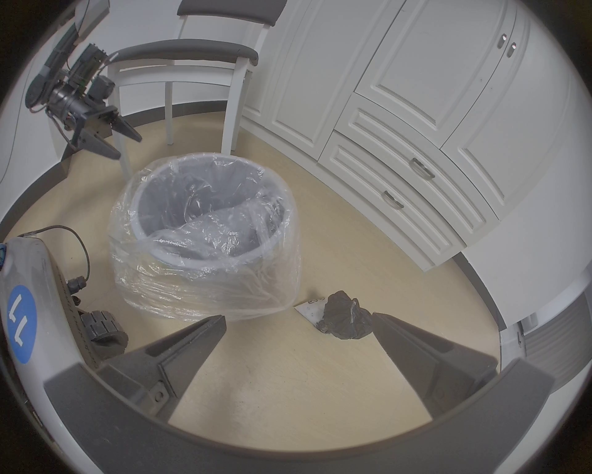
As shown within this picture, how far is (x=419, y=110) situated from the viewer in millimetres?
387

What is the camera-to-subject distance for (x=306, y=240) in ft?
1.775

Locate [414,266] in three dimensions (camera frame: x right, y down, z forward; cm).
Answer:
(59.7, 14.7, 68.9)

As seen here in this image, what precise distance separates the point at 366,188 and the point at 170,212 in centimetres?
72.7

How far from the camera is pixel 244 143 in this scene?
0.806 metres

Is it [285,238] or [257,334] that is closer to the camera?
[285,238]

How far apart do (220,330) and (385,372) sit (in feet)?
1.761

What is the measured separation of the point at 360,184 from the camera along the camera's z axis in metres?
0.690

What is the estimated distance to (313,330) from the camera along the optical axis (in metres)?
0.370

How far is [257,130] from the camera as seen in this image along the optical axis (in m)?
0.865

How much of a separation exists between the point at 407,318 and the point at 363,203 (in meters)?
0.538

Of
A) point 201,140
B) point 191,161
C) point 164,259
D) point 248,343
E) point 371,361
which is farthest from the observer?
point 201,140

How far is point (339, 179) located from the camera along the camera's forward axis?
2.468 feet

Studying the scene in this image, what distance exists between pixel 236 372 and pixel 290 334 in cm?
15.1

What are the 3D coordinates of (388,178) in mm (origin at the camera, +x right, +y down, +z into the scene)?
(391, -247, 596)

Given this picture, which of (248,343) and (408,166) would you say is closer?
(248,343)

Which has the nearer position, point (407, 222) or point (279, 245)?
point (279, 245)

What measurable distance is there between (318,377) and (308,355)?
0.203 ft

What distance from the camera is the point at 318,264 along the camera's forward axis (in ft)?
1.633

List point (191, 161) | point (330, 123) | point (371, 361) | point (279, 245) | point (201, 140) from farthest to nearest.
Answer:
point (201, 140) > point (330, 123) > point (371, 361) > point (191, 161) > point (279, 245)

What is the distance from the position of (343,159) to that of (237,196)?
0.579 meters

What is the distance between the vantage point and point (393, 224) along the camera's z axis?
0.689m

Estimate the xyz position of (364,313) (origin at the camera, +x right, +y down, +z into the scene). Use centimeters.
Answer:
(12.5, 14.0, 26.5)
